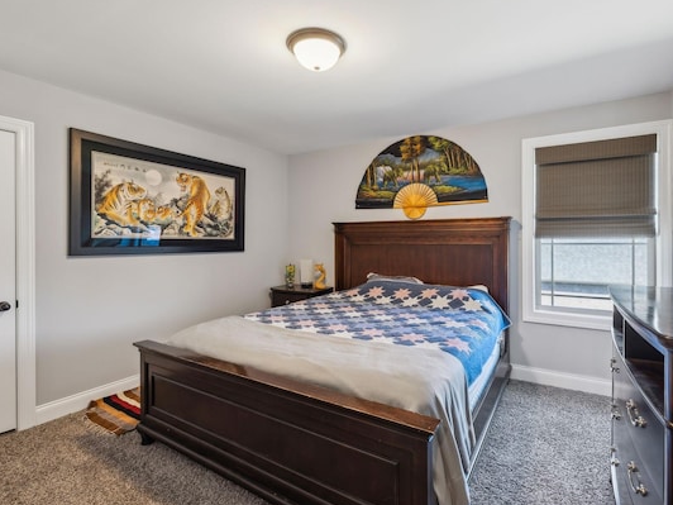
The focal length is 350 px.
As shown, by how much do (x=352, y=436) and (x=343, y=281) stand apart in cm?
281

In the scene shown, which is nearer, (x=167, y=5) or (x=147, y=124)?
(x=167, y=5)

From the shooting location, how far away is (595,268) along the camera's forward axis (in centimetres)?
298

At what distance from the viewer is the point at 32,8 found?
74.3 inches

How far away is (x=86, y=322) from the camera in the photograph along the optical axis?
9.69ft

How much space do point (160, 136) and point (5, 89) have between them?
1.04 metres

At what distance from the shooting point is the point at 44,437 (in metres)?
2.49

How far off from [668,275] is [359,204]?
288cm

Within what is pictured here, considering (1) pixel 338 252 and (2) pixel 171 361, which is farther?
(1) pixel 338 252

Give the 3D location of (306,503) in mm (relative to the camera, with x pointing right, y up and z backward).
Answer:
(-124, -1095, -1561)

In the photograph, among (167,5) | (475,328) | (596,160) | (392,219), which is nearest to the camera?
(167,5)

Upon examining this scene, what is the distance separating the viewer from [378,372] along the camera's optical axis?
154cm

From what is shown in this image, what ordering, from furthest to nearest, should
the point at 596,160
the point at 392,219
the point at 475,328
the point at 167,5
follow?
the point at 392,219 > the point at 596,160 > the point at 475,328 > the point at 167,5

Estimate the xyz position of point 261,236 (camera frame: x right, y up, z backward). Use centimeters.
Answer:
(-90, 20, -441)

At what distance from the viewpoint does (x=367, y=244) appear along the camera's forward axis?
404cm

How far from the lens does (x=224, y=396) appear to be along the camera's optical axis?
1.87m

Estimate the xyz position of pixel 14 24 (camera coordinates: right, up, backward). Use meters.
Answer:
(-1.72, 1.23, -2.03)

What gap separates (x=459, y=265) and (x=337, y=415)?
94.4 inches

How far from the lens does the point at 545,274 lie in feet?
10.5

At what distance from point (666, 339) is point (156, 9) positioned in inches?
98.2

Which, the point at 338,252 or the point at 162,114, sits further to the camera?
the point at 338,252

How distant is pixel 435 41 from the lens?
6.63 feet

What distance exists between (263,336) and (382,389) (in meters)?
0.93
